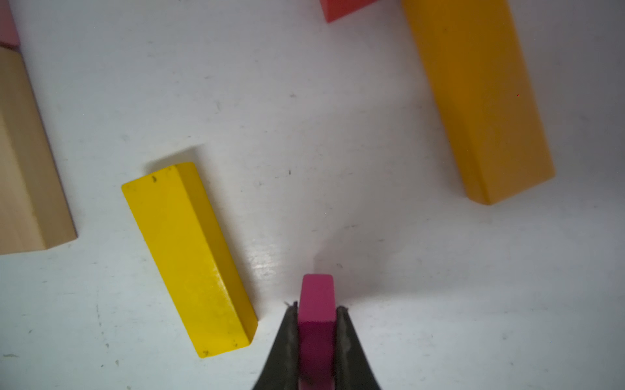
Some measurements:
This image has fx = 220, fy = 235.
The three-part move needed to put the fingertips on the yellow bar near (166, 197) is seven centimetres to the left, four centimetres up and two centimetres forward.
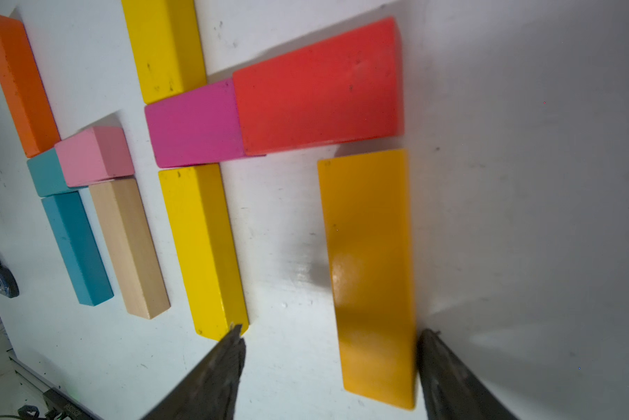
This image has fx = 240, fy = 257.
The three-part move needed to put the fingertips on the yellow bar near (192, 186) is seven centimetres to the left, five centimetres up and four centimetres forward.
